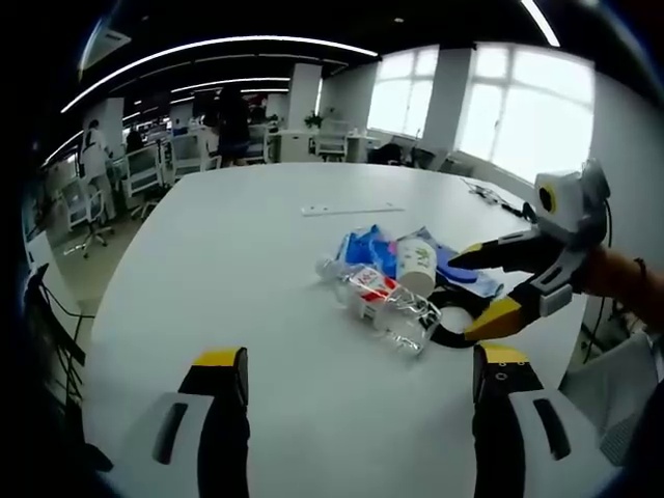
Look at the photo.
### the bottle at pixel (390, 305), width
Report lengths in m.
0.06

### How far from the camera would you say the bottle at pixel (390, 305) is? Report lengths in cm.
24

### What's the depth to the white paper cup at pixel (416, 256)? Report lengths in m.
0.30

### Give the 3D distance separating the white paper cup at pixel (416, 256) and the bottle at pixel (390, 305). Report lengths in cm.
10

